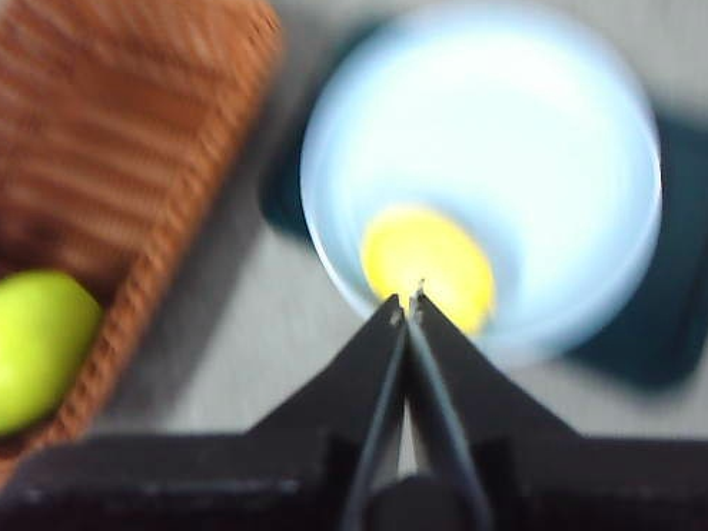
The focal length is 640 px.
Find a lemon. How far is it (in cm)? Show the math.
Pixel: (428, 266)
Edges: (364, 237), (494, 289)
Apparent size = √((494 − 364)² + (289 − 237)²) = 140 px
True size ≈ 7.3 cm
Depth = focal length × true size ÷ apparent size = 640 × 7.3 ÷ 140 = 33.4 cm
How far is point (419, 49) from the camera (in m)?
0.407
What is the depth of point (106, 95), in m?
0.447
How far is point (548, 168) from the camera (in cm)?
38.5
